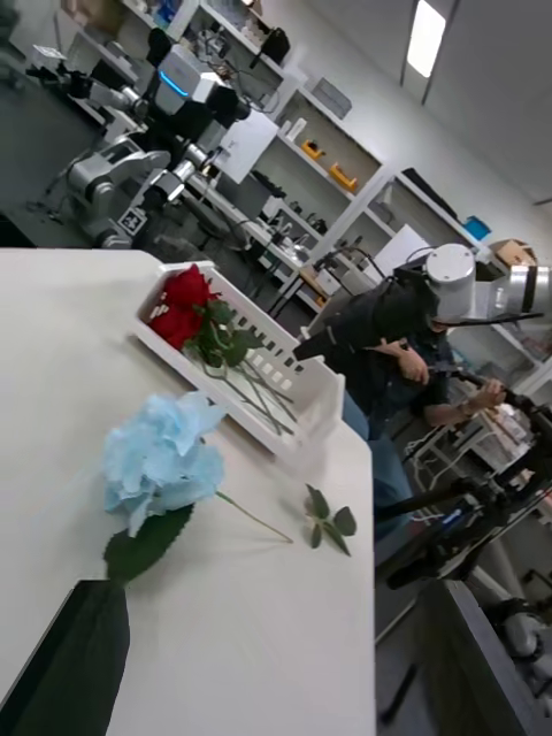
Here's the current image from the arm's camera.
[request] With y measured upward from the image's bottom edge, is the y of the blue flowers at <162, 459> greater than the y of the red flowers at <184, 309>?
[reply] no
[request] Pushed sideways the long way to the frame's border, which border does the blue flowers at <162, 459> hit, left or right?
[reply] right
